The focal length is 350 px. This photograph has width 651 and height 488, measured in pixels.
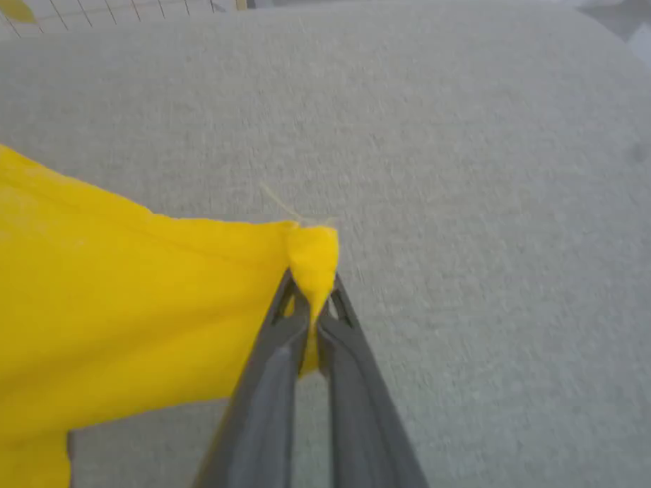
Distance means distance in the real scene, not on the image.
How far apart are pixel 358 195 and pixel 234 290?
0.073 metres

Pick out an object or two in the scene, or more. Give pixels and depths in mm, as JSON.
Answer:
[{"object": "garment", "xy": [22, 292], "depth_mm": 134}]

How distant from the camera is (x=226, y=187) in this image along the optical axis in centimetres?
16.4

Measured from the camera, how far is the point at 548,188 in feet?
0.606

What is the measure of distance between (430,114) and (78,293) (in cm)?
19.7

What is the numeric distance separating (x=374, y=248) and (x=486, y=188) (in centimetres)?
7.0

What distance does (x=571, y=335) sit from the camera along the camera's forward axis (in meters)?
0.150

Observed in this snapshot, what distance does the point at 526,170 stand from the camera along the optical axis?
7.41 inches

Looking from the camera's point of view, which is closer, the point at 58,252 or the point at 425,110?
the point at 58,252

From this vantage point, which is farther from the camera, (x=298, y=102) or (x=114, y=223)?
(x=298, y=102)

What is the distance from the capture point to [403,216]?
16.5 cm

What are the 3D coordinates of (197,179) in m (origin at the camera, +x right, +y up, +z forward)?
(-0.062, 0.031, 0.165)

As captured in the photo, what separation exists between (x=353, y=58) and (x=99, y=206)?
0.572 ft

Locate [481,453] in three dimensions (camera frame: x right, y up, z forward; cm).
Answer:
(5.4, -7.3, 12.4)

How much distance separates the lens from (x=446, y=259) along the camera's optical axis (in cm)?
15.6

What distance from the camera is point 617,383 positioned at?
0.144 meters

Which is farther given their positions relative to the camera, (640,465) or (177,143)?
(177,143)

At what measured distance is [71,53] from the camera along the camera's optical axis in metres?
0.217
